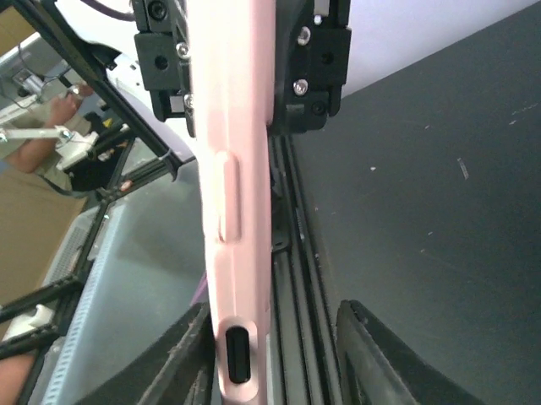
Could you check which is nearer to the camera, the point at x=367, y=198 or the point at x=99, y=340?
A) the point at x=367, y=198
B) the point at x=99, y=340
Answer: A
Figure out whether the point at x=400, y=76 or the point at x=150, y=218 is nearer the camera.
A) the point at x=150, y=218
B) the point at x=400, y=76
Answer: B
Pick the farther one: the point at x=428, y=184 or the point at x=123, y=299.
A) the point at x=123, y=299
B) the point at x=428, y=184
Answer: A
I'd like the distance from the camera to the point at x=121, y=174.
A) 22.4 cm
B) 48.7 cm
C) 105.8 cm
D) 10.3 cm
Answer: C
